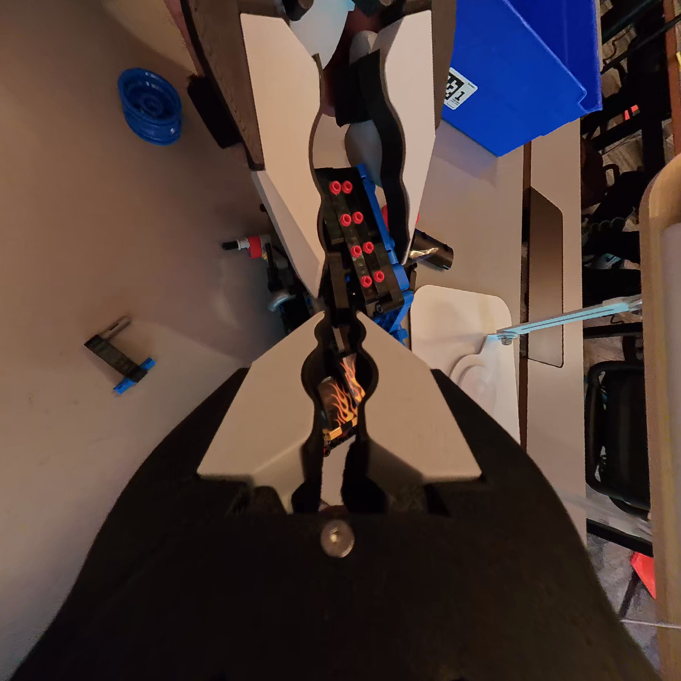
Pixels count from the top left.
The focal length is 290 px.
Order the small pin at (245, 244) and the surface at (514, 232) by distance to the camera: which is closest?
the small pin at (245, 244)

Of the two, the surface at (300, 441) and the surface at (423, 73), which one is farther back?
the surface at (423, 73)

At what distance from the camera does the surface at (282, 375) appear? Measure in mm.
91 mm

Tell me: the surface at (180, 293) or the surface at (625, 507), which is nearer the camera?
the surface at (180, 293)

